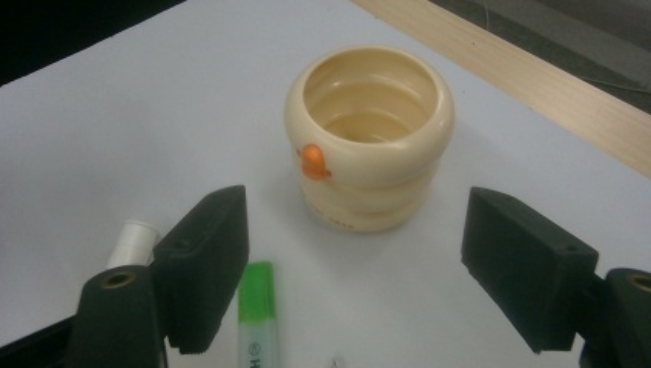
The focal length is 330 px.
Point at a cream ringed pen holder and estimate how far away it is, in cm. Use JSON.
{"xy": [369, 109], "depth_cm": 24.8}
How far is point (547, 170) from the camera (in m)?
0.275
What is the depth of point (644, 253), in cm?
23.7
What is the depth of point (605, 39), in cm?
133.8
